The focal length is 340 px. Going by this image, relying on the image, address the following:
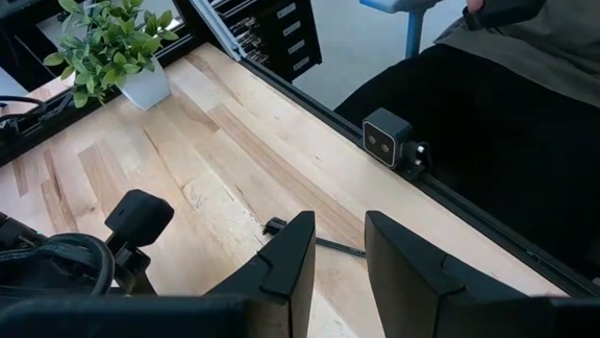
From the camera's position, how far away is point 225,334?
0.036 m

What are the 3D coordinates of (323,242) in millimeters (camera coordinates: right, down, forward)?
(22, 70, 322)

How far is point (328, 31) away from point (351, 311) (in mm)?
1870

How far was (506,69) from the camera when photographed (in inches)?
22.52

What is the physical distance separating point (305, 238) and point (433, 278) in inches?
1.24

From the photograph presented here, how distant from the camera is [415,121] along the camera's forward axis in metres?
0.594

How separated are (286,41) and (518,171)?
1.611ft

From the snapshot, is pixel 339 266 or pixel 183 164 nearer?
pixel 339 266

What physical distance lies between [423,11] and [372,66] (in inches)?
35.47

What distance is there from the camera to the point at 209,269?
1.103 ft

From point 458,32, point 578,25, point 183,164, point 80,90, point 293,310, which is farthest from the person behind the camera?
point 458,32

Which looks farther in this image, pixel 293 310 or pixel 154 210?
pixel 154 210

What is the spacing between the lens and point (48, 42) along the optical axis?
0.866 meters

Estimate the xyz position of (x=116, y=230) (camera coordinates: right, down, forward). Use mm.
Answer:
(-143, 47, 266)

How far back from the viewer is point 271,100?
46.8 cm

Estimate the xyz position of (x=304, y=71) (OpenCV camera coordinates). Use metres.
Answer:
(0.011, -0.224, 0.774)

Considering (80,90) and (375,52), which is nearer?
(80,90)

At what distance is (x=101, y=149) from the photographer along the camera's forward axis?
1.607ft

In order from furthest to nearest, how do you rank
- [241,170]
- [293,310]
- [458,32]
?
[458,32]
[241,170]
[293,310]

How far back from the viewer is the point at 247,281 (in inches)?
2.48

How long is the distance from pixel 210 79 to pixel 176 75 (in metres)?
0.072

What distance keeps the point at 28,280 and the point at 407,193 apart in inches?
11.95

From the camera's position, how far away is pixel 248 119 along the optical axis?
456mm
